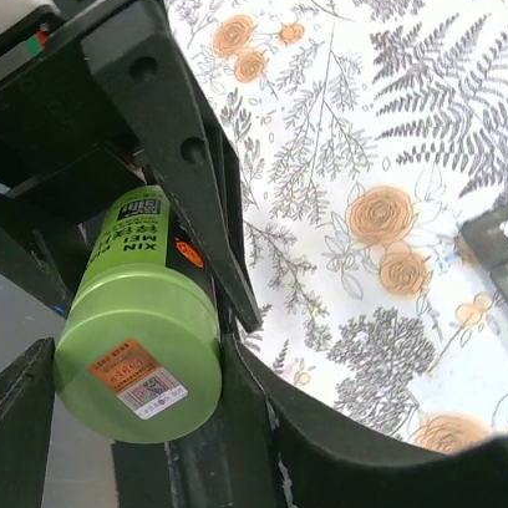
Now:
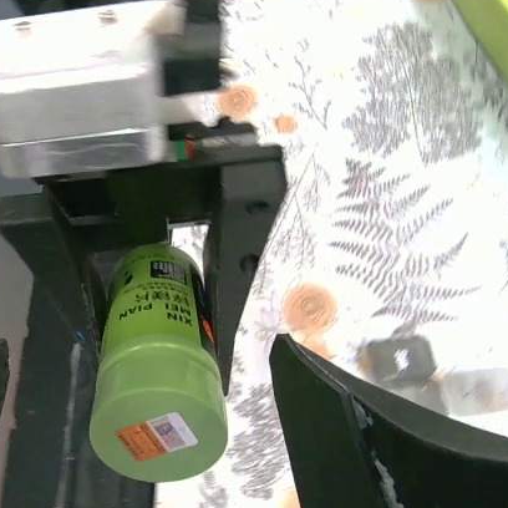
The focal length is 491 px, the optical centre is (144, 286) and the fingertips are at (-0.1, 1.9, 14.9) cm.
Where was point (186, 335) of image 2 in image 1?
[146, 260]
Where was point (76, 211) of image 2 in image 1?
[9, 180]
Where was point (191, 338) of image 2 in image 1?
[152, 261]
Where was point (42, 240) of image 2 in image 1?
out of view
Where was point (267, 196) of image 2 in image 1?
[144, 47]
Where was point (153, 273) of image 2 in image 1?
[121, 216]
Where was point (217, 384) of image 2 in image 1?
[193, 299]
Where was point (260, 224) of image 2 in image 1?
[169, 93]
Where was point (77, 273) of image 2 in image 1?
[19, 240]
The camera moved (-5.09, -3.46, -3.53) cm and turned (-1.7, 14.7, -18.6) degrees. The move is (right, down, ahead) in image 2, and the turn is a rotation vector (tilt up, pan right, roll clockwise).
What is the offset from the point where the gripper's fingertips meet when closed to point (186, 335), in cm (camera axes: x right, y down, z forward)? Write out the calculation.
Match in image 1: (146, 260)
Lens distortion: small
Without the rotation = (146, 260) rotated by (1.7, -14.7, 18.6) degrees = (31, 226)
Disparity in x = 31 - 186 = -155 px
Pixels from centre = 31 - 144 = -113 px
Depth = (focal length * move right - pixels from centre * move ahead) / disparity = (491 * (-5.09) - (-113) * (-3.53)) / (-155) = (-2499.19 - 398.89) / (-155) = -2898.08 / (-155) = 18.7 cm
Right of the camera = (x - centre x) * depth / focal length = (186 - 144) * 18.7 / 491 = 1.6 cm
Down from the camera = (y - centre y) * depth / focal length = (335 - 286) * 18.7 / 491 = 1.9 cm
From the fingertips = (right, down, depth) - fingertips = (1.6, 1.9, 18.7) - (-0.1, 1.9, 14.9) = (1.7, 0.0, 3.8) cm
Between the fingers? no
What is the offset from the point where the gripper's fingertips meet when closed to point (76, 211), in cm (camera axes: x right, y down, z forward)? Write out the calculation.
Match in image 1: (9, 180)
Lens distortion: small
Without the rotation = (9, 180) rotated by (1.7, -14.7, 18.6) degrees = (-89, 90)
Disparity in x = -89 - 76 = -165 px
Pixels from centre = -89 - 144 = -233 px
Depth = (focal length * move right - pixels from centre * move ahead) / disparity = (491 * (-5.09) - (-233) * (-3.53)) / (-165) = (-2499.19 - 822.49) / (-165) = -3321.68 / (-165) = 20.1 cm
Right of the camera = (x - centre x) * depth / focal length = (76 - 144) * 20.1 / 491 = -2.8 cm
Down from the camera = (y - centre y) * depth / focal length = (211 - 286) * 20.1 / 491 = -3.1 cm
From the fingertips = (right, down, depth) - fingertips = (-2.8, -3.1, 20.1) - (-0.1, 1.9, 14.9) = (-2.7, -5.0, 5.2) cm
Between the fingers? no
